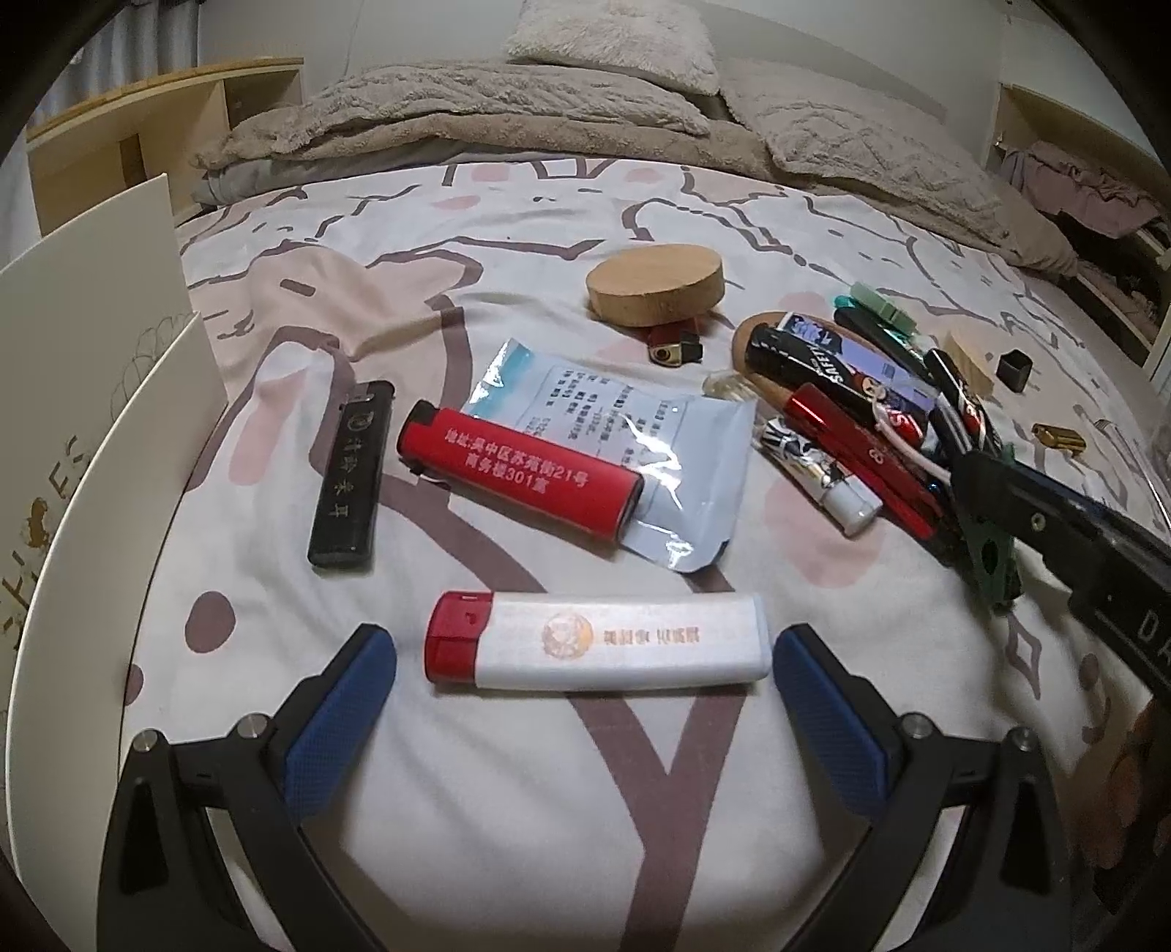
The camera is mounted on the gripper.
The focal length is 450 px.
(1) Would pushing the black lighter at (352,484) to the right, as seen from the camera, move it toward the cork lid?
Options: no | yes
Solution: yes
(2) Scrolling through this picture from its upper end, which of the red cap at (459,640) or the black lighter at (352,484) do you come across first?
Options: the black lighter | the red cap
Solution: the black lighter
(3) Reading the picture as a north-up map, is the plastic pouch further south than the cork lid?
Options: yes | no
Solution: yes
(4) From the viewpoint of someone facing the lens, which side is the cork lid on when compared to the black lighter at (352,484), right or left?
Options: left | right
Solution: left
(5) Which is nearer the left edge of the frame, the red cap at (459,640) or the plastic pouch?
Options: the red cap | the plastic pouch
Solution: the red cap
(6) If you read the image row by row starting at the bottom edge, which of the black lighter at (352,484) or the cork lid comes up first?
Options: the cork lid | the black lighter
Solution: the black lighter
